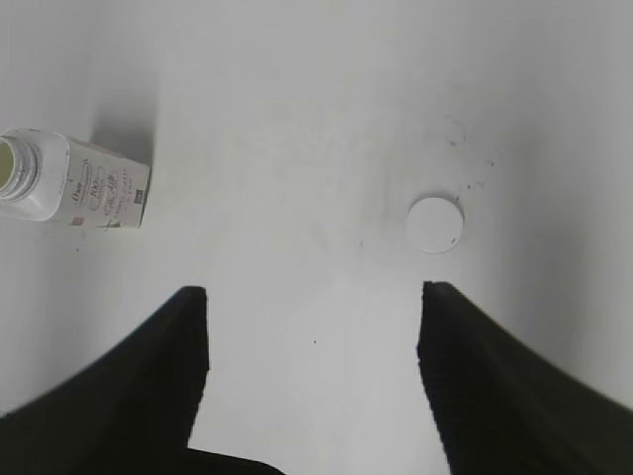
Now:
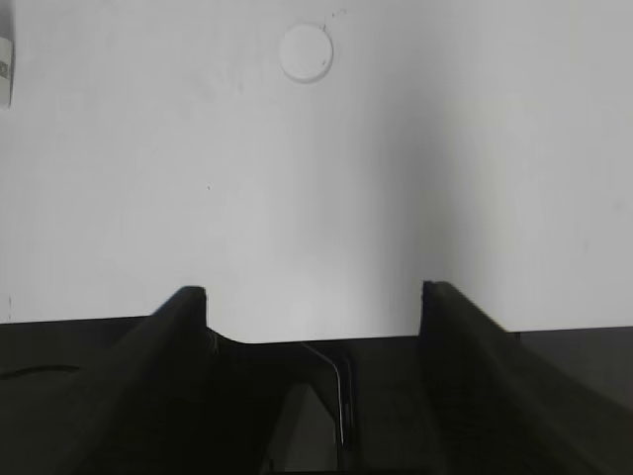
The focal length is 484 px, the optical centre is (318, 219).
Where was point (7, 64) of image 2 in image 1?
[143, 190]
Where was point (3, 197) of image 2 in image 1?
[122, 313]
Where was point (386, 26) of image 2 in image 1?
[527, 209]
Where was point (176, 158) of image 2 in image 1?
[286, 307]
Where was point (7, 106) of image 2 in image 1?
[137, 226]
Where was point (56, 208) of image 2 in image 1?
hidden
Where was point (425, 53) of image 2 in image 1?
[570, 247]
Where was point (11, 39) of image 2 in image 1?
[150, 165]
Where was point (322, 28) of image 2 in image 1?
[455, 200]
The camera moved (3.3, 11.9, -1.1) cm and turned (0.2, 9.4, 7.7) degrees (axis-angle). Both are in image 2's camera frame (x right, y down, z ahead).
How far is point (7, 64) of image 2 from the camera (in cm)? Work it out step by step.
In image 1: (143, 190)
Lens distortion: small
Without the rotation = (143, 190) rotated by (-0.2, -9.4, -7.7) degrees = (44, 221)
Shift in y = 221 - 64 = 157 px
Pixels from centre = 221 - 219 = 2 px
Depth = (focal length * move down - pixels from centre * move ahead) / shift = (484 * 11.9 - 2 * (-1.1)) / 157 = (5759.6 - (-2.2)) / 157 = 5761.8 / 157 = 36.7 cm
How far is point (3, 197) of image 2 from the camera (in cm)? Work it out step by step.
In image 1: (122, 313)
Lens distortion: small
Without the rotation = (122, 313) rotated by (-0.2, -9.4, -7.7) degrees = (38, 356)
Shift in y = 356 - 197 = 159 px
Pixels from centre = 356 - 219 = 137 px
Depth = (focal length * move down - pixels from centre * move ahead) / shift = (484 * 11.9 - 137 * (-1.1)) / 159 = (5759.6 - (-150.7)) / 159 = 5910.3 / 159 = 37.2 cm
